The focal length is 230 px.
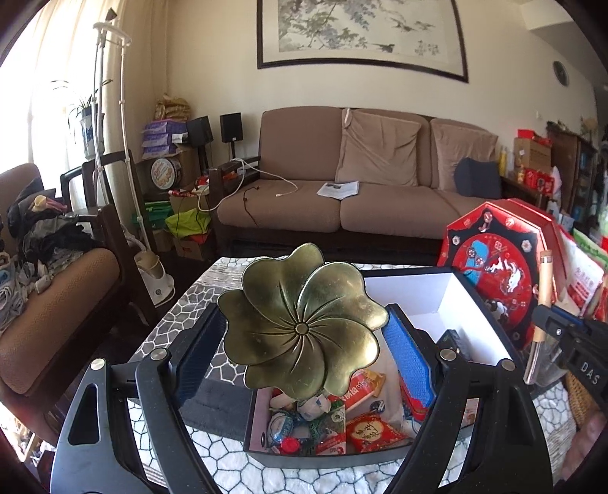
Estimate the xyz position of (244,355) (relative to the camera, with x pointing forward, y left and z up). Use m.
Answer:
(0.107, 0.029, -0.056)

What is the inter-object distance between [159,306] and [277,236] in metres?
0.72

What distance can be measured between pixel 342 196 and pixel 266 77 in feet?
3.89

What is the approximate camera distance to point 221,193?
45.73 inches

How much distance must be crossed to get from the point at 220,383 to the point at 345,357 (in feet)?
0.99

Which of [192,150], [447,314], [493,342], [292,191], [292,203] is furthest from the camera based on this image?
[192,150]

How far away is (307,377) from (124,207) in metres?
1.80

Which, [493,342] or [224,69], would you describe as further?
[224,69]

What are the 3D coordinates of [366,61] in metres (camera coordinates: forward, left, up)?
(1.314, -0.478, 1.367)

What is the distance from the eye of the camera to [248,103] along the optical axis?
1.55 m

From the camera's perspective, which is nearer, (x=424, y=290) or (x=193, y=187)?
(x=424, y=290)

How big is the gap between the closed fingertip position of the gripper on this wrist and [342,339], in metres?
0.03

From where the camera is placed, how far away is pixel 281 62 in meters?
1.39

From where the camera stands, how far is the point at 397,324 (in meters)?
0.10

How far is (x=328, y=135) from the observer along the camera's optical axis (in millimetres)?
1374

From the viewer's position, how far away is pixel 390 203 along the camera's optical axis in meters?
1.04

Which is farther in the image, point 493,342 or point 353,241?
point 353,241

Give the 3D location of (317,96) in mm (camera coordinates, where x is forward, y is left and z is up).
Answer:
(1481, -110, 1091)

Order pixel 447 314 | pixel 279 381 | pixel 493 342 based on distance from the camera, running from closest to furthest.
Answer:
pixel 279 381
pixel 493 342
pixel 447 314

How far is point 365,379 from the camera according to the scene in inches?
10.33

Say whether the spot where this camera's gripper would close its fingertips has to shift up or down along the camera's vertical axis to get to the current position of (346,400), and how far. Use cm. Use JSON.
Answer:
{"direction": "down", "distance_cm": 15.6}

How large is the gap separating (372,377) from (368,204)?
2.825 ft

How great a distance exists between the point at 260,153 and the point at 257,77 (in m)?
0.66

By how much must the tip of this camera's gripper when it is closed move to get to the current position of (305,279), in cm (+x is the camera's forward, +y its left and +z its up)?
(-1.2, -0.2, 1.7)

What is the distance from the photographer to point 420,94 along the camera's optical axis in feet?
4.42

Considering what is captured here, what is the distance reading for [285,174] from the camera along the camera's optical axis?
1.52 m

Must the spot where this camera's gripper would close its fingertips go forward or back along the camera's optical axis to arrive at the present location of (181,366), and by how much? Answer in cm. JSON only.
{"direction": "back", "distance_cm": 6.5}
